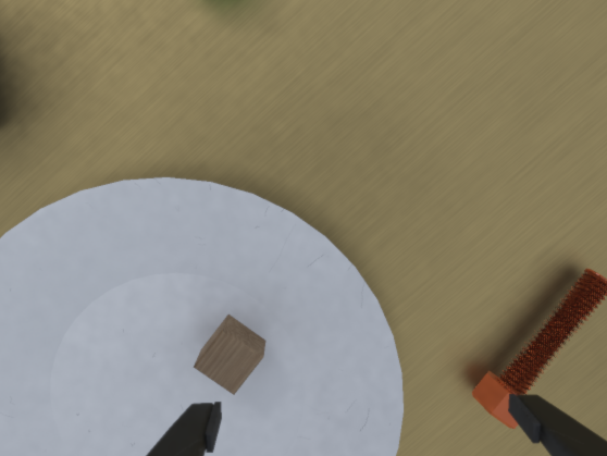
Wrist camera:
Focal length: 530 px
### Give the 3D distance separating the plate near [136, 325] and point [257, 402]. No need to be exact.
Roughly 7 cm

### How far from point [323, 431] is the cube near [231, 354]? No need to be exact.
Roughly 7 cm

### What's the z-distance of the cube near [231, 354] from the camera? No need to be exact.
Roughly 24 cm

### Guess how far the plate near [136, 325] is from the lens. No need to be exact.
Roughly 26 cm

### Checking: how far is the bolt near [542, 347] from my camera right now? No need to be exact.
Roughly 25 cm

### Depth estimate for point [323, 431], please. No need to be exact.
Roughly 27 cm

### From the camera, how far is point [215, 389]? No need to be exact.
Roughly 27 cm

